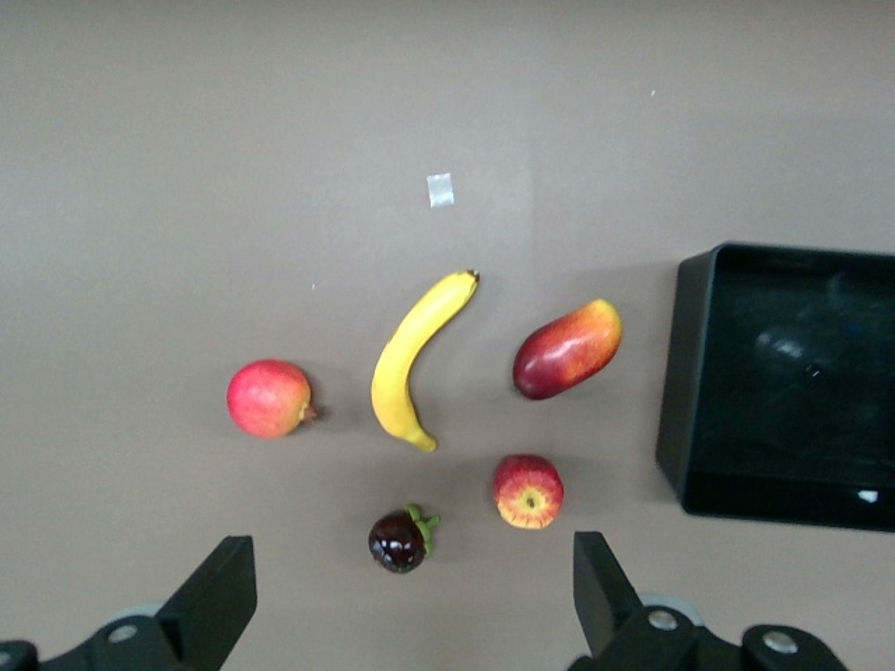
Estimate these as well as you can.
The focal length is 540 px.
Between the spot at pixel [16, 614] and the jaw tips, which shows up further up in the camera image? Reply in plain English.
The jaw tips are further up in the camera image.

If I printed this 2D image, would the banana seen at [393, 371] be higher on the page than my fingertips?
Yes.

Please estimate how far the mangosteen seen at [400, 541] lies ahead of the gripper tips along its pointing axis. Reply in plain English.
Depth-wise, along the approach, the mangosteen seen at [400, 541] lies in front of the fingers by 35.8 centimetres.

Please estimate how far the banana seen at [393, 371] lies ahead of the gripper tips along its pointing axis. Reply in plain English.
Depth-wise, along the approach, the banana seen at [393, 371] lies in front of the fingers by 36.8 centimetres.

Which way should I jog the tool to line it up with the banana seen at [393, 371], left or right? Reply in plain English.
The banana seen at [393, 371] is positioned to the gripper's left.

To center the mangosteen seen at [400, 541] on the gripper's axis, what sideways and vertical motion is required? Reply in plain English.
In the gripper's frame, pointing the fingers straight at the mangosteen seen at [400, 541] calls for a shift of 4.1 centimetres to the left and 16.8 centimetres down.

